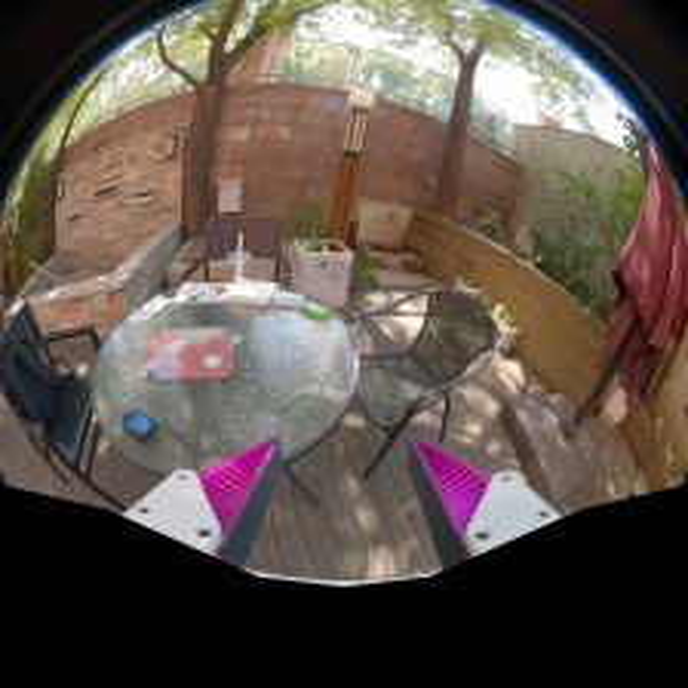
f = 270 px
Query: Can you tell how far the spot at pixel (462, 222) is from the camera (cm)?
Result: 374.0 cm
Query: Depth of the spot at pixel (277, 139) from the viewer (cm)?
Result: 265.3 cm
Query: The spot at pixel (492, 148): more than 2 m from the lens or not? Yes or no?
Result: yes
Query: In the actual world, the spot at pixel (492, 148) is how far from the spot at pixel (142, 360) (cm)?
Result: 556.4 cm
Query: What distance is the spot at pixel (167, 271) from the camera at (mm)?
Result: 2390 mm
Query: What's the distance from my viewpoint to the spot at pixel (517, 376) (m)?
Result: 2.010 m
